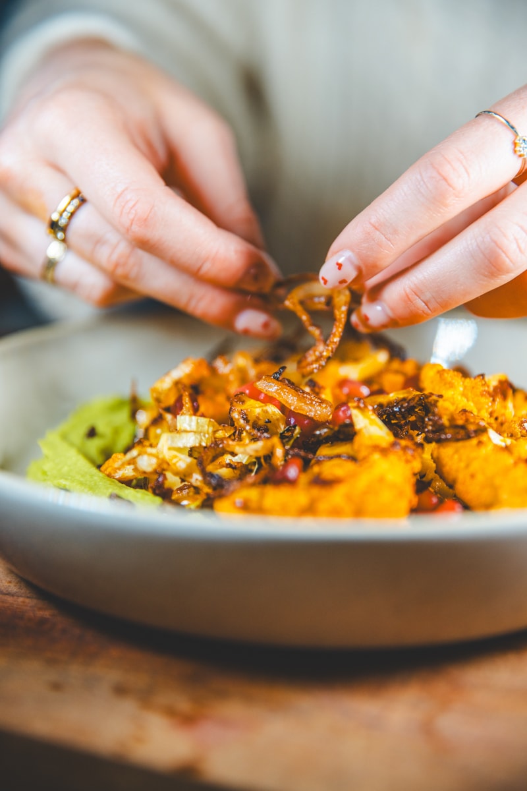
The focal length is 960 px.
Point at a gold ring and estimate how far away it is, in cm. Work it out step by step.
Pixel: (64, 213)
Edge pixels: (52, 236), (79, 190)
Size in pixels = sqrt((79 - 52)**2 + (236 - 190)**2) = 53 px
Real size ~ 2.0 cm
Distance = focal length * real size / size in pixels = 960 * 2.0 / 53 = 36.2 cm
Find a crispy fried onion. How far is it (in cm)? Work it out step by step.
Pixel: (318, 302)
Edge pixels: (314, 276), (315, 372)
Size in pixels = sqrt((315 - 314)**2 + (372 - 276)**2) = 96 px
Real size ~ 3.4 cm
Distance = focal length * real size / size in pixels = 960 * 3.4 / 96 = 34.0 cm
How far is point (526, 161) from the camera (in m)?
0.302
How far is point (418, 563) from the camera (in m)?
0.221
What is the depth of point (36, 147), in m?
0.349
